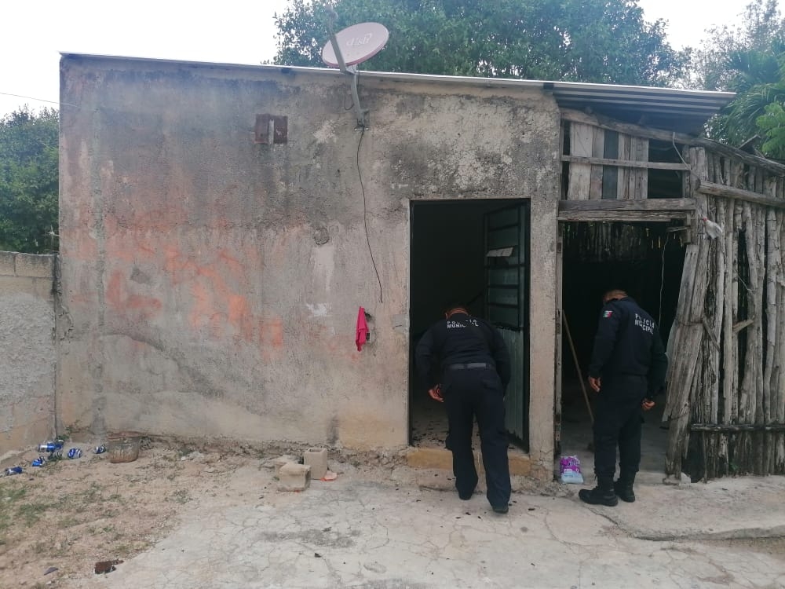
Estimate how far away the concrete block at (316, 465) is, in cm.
485.5
